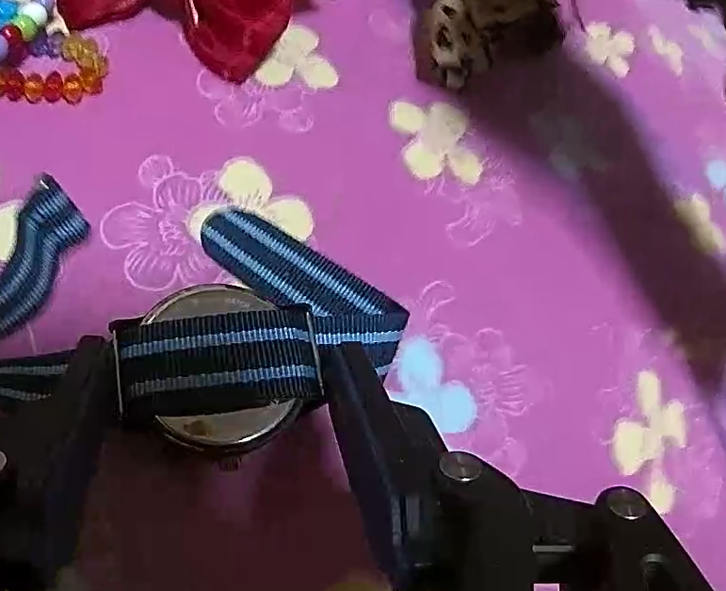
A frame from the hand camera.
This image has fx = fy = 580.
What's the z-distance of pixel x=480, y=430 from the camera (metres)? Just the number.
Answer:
0.166
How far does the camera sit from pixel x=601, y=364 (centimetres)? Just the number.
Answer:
19.4
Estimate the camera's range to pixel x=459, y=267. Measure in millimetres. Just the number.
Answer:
188
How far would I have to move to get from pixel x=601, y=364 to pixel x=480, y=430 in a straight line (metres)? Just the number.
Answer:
0.059
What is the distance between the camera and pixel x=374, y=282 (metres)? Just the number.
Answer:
0.174
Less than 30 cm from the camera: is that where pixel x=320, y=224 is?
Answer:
yes
